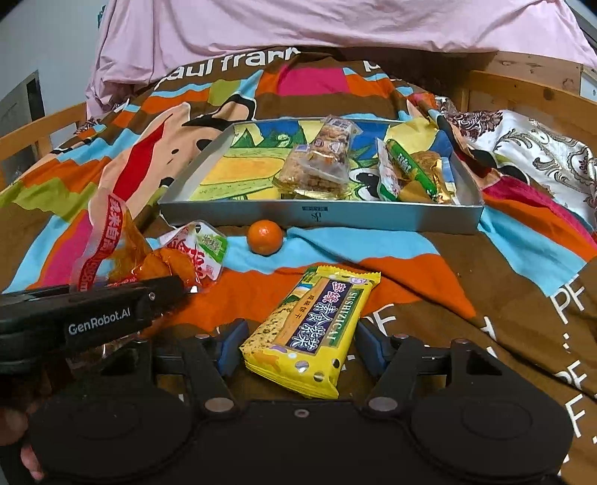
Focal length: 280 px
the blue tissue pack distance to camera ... no blue tissue pack visible
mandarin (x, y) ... x=265, y=237
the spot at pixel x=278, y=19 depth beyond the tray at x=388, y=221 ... 26 centimeters
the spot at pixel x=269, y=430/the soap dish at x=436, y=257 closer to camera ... not in view
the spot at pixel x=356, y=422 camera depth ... 5 centimeters
